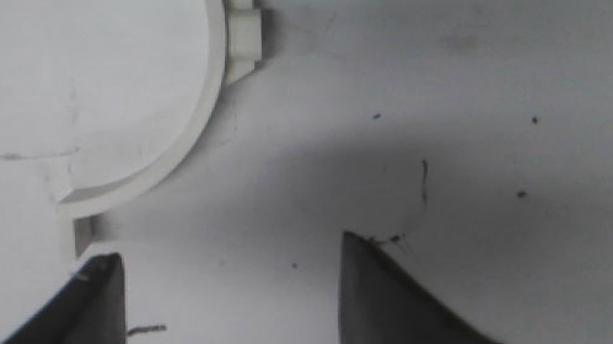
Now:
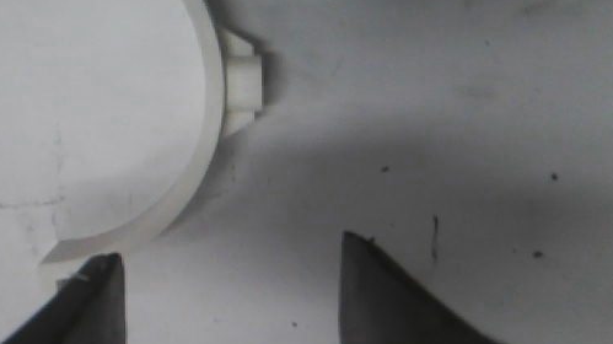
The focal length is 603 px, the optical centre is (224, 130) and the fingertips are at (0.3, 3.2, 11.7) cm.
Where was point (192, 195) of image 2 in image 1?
[192, 146]
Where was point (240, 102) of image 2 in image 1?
[240, 52]
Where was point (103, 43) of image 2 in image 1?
[115, 4]
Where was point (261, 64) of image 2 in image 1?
[260, 19]
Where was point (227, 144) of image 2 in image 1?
[229, 94]
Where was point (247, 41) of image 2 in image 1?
out of view
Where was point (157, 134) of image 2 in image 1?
[164, 88]
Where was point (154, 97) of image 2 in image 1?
[161, 54]
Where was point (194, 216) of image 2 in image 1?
[200, 164]
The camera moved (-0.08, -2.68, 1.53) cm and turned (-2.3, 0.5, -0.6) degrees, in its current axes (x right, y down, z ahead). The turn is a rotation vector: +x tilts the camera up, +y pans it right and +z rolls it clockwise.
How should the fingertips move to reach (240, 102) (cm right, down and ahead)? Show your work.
Match in image 1: (240, 52)
Lens distortion: small
Without the rotation = (240, 52) rotated by (2.3, -0.5, 0.6) degrees = (236, 27)
Parallax in y = 27 − 102 = -75 px
Pixels from centre = 27 − 130 = -103 px
Depth = (focal length × move down − pixels from centre × move ahead) / parallax = (603 × (-2.68) − (-103) × 1.53) / (-75) = (-1616.04 − (-157.59)) / (-75) = -1458.45 / (-75) = 19.4 cm
Right of the camera = (x − centre x) × depth / focal length = (240 − 224) × 19.4 / 603 = 0.5 cm
Down from the camera = (y − centre y) × depth / focal length = (102 − 130) × 19.4 / 603 = -0.9 cm
From the fingertips = (right, down, depth) − fingertips = (0.5, -0.9, 19.4) − (0.3, 3.2, 11.7) = (0.2, -4.1, 7.7) cm
If I closed now, would that point be between the fingertips? no
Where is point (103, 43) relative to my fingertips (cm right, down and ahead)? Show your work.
Match in image 1: (115, 4)
Lens distortion: small
Without the rotation = (115, 4) rotated by (2.3, -0.5, 0.6) degrees = (110, -23)
Parallax in y = -23 − 43 = -66 px
Pixels from centre = -23 − 130 = -153 px
Depth = (focal length × move down − pixels from centre × move ahead) / parallax = (603 × (-2.68) − (-153) × 1.53) / (-66) = (-1616.04 − (-234.09)) / (-66) = -1381.95 / (-66) = 20.9 cm
Right of the camera = (x − centre x) × depth / focal length = (103 − 224) × 20.9 / 603 = -4.2 cm
Down from the camera = (y − centre y) × depth / focal length = (43 − 130) × 20.9 / 603 = -3.0 cm
From the fingertips = (right, down, depth) − fingertips = (-4.2, -3.0, 20.9) − (0.3, 3.2, 11.7) = (-4.5, -6.2, 9.2) cm
If I closed now, would that point be between the fingertips? no
